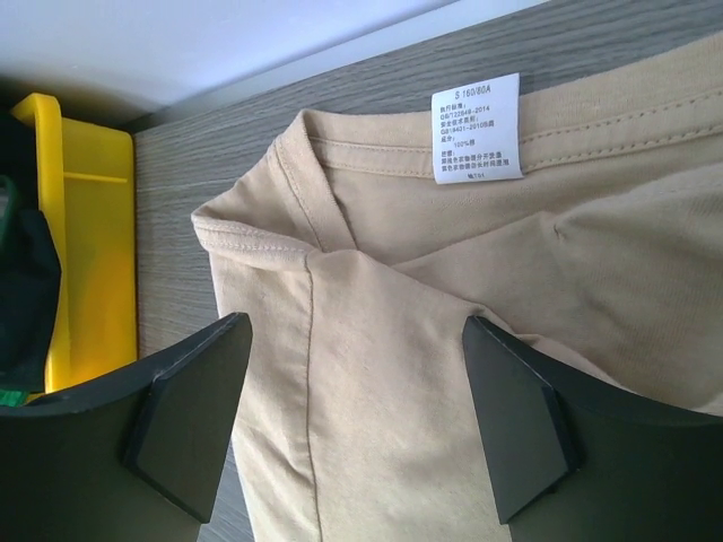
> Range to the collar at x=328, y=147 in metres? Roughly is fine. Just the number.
0.19
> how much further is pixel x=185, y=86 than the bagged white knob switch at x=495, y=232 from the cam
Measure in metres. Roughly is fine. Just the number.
Not visible.
